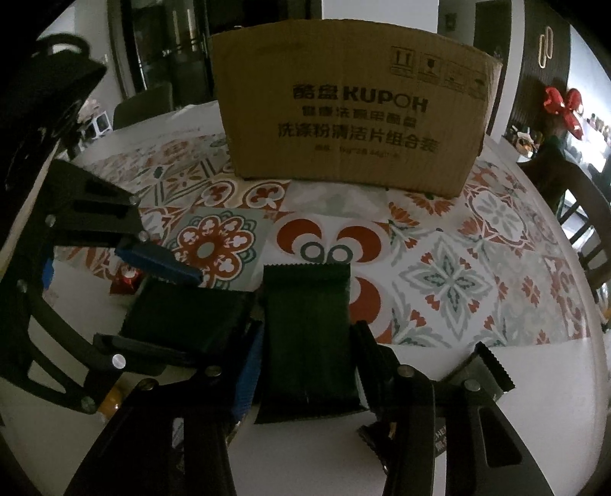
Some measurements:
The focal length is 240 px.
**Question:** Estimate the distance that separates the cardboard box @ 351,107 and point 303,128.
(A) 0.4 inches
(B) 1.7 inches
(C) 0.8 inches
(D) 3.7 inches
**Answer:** B

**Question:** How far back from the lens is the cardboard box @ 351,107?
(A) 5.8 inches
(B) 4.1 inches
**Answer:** A

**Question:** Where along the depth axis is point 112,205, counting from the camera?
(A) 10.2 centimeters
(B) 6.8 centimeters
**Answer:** A

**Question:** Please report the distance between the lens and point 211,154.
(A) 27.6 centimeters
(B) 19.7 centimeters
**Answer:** A

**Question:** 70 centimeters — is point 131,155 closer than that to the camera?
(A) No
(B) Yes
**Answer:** B

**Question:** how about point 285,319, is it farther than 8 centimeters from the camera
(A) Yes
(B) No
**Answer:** A

